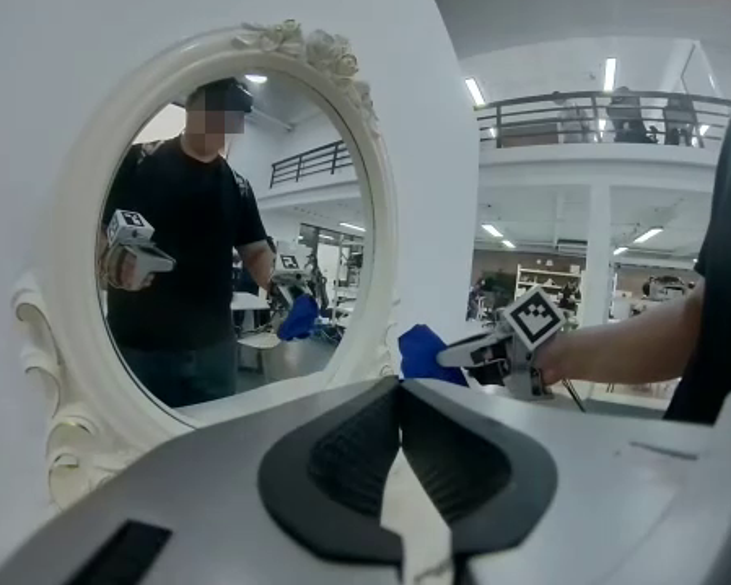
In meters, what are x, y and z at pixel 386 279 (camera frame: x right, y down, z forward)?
(0.047, -0.028, 0.541)

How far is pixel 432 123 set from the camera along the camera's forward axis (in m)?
0.624

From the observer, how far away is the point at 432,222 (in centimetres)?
69.6

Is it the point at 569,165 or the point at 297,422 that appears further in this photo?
the point at 569,165

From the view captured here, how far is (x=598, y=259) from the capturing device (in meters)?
1.891

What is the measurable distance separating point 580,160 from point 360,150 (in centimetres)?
301.3

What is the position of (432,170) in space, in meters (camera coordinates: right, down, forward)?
(0.196, -0.364, 0.656)

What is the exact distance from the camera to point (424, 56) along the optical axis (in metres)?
0.536

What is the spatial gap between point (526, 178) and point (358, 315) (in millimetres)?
3011

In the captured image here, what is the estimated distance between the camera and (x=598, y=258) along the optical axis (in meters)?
1.890

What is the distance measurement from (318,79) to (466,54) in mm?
4763

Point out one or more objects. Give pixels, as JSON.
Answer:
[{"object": "cloth", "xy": [427, 354]}]

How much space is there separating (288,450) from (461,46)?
510.8cm

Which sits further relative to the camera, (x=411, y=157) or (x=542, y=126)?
(x=542, y=126)

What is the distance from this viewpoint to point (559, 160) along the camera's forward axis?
2022 mm

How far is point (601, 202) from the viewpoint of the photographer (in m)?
1.811

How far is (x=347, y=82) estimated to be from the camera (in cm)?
32.9

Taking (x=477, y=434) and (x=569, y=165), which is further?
(x=569, y=165)
